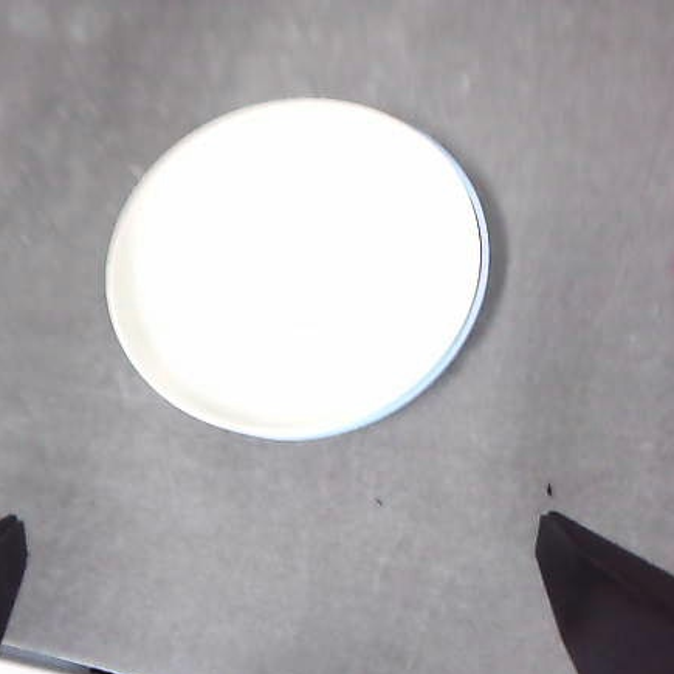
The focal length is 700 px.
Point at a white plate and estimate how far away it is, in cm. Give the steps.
Position in the image: (296, 264)
Edge pixels: (232, 430), (361, 106)
Span in the image = sqrt((361 - 232)^2 + (430 - 106)^2) = 349 px
Real span: about 20.2 cm
Distance = focal length * real span / span in the image = 700 * 20.2 / 349 = 40.5 cm
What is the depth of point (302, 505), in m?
0.366
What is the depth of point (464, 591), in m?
0.333
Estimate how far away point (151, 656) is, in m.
0.360
